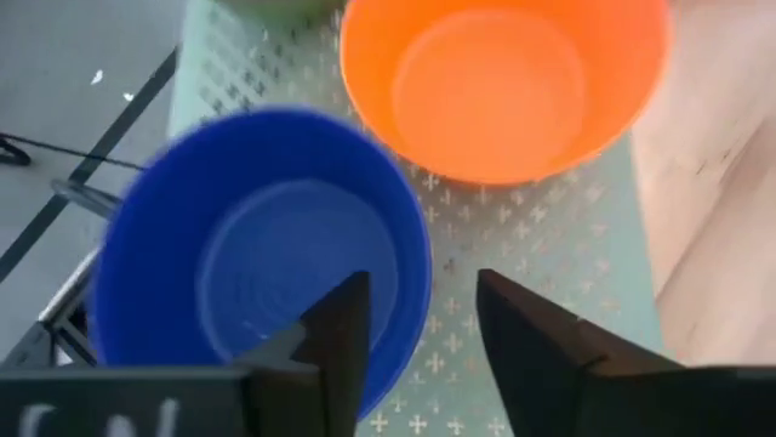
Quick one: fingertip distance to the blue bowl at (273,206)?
96 mm
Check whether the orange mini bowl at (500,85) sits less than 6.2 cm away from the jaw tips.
no
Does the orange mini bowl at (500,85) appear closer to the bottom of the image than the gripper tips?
no
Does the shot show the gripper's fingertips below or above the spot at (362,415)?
above
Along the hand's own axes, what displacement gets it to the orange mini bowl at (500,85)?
right 42 mm, up 53 mm, forward 105 mm
